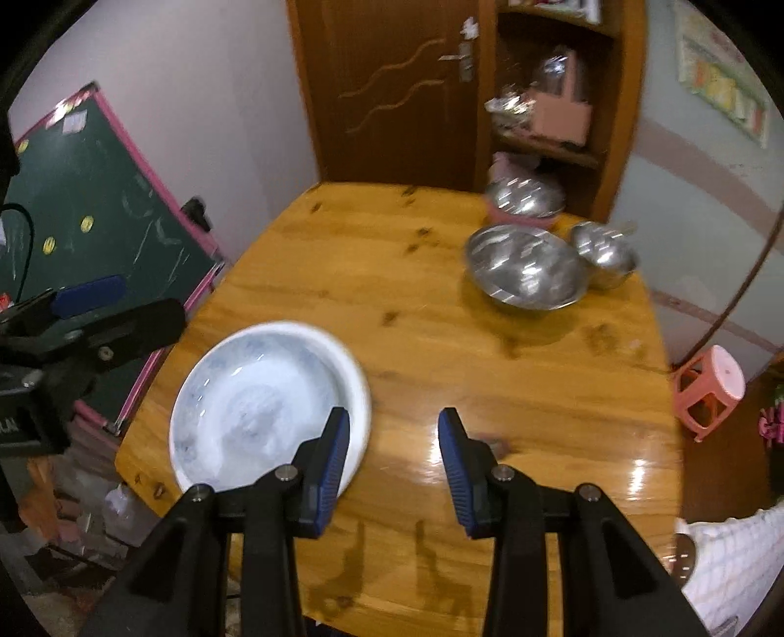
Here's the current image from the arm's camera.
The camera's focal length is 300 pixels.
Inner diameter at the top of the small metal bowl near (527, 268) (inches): 5.4 inches
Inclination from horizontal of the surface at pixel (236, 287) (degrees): 0 degrees
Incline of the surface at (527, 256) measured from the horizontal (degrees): 43 degrees
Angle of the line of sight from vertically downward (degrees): 40 degrees
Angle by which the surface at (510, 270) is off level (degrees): 27 degrees
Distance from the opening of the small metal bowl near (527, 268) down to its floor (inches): 1.7 inches
